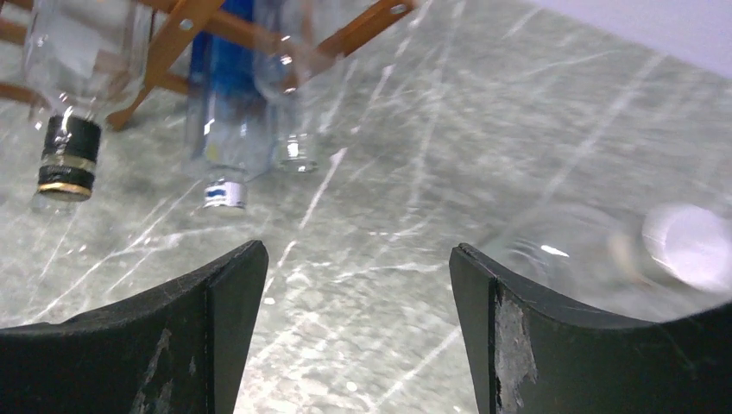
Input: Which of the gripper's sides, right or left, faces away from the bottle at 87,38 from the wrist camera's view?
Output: right
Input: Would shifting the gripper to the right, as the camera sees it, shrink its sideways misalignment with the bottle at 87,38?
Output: no
